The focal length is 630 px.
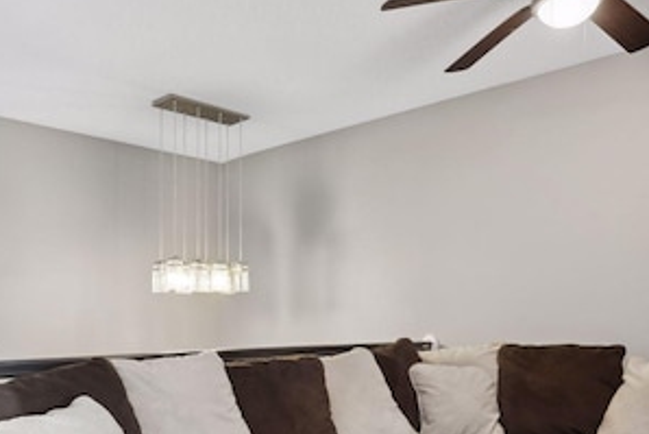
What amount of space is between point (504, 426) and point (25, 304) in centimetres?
314

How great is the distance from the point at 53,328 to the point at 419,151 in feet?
9.22

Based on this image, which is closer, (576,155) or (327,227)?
(576,155)

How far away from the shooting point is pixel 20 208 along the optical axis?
413 centimetres

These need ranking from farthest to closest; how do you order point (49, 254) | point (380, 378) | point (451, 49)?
1. point (49, 254)
2. point (451, 49)
3. point (380, 378)

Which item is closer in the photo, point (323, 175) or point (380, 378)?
point (380, 378)

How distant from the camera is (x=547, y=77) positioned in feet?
12.9

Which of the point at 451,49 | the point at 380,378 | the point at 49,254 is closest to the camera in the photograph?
the point at 380,378

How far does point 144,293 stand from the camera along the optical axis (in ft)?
16.0

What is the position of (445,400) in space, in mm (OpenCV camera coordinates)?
(584, 916, 3122)

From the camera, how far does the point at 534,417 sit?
10.2 ft

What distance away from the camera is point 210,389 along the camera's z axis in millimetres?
2196

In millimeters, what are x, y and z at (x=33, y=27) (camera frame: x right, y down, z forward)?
(-1381, -883, 2950)

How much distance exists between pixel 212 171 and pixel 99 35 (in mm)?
2441

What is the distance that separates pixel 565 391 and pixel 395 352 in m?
0.81

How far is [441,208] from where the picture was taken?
423 centimetres

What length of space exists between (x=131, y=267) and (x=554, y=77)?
3141 millimetres

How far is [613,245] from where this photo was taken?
3.58 m

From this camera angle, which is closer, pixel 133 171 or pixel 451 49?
pixel 451 49

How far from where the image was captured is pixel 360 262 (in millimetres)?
4568

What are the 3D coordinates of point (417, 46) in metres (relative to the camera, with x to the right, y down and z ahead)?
(0.44, -0.83, 3.46)

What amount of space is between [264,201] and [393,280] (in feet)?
4.57

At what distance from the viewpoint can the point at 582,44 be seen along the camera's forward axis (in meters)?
3.58
